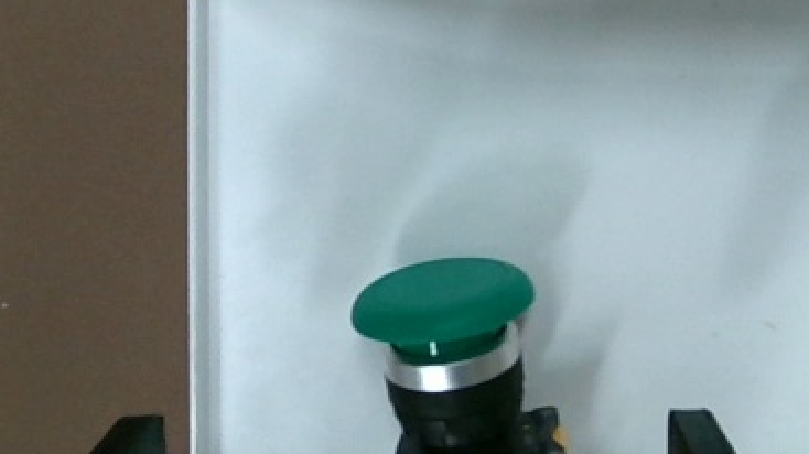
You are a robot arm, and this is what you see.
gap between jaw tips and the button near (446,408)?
Around 0.8 cm to the button near (446,408).
